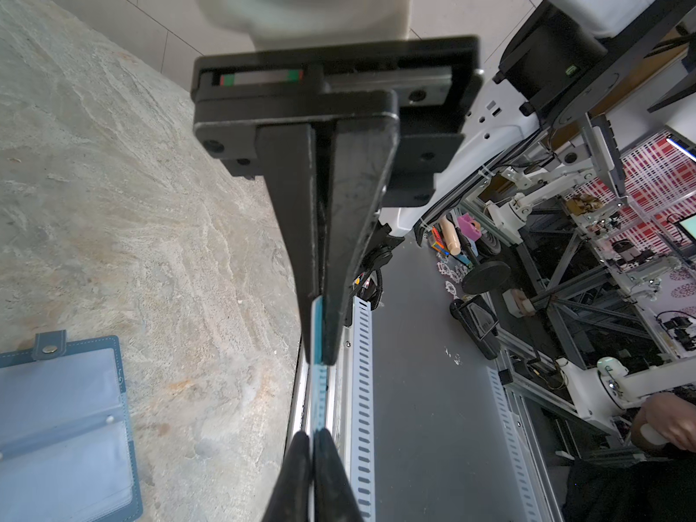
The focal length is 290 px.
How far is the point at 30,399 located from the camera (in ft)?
0.67

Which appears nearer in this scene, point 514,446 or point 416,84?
point 416,84

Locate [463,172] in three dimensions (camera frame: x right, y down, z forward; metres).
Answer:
(0.137, -0.099, 0.383)

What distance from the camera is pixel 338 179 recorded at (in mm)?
99

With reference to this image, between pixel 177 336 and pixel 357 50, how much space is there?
0.33 meters

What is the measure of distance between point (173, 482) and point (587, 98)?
518mm

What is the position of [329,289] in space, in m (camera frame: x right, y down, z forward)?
(-0.008, 0.010, 0.103)

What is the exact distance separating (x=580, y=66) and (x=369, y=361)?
1.339ft

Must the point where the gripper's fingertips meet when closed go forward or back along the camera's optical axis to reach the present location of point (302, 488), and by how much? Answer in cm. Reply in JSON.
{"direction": "back", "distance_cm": 2.6}

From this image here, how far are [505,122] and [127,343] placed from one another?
18.17 inches

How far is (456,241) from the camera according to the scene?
0.85 metres

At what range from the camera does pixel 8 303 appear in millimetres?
235

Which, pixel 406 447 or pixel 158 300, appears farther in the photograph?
pixel 406 447

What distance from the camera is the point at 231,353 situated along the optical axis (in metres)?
0.35

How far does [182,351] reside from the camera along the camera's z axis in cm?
31.3

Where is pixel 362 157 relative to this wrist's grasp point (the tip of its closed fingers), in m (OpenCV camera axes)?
(0.017, -0.087, 0.008)

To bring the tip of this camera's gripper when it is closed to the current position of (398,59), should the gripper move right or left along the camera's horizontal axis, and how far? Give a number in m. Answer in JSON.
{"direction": "right", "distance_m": 0.029}

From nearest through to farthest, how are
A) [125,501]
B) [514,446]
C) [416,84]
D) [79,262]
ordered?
[416,84]
[125,501]
[79,262]
[514,446]

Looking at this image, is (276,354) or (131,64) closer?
(276,354)

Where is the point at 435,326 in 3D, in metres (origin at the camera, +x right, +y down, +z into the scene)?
(0.187, 0.138, 0.667)

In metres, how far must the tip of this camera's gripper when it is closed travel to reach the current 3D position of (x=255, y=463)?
0.28

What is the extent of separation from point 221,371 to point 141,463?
111 millimetres

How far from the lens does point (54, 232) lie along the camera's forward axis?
0.29 metres

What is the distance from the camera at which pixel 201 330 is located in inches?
13.37

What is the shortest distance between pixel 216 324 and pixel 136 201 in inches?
7.84

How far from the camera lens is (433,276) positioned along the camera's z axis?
78.5 cm

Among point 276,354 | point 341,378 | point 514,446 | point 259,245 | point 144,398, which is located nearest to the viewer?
point 144,398
